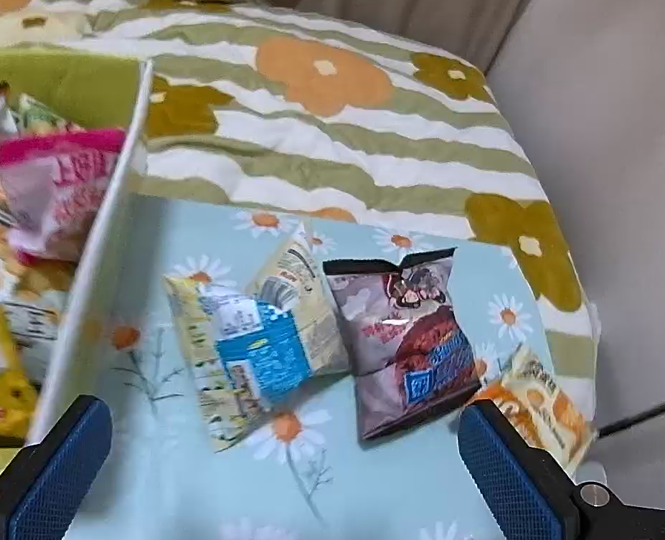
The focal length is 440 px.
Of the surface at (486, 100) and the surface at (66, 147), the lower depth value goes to the surface at (66, 147).
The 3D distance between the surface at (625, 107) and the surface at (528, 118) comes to 0.406m.
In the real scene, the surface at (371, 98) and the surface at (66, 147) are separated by 0.747m, point to point.
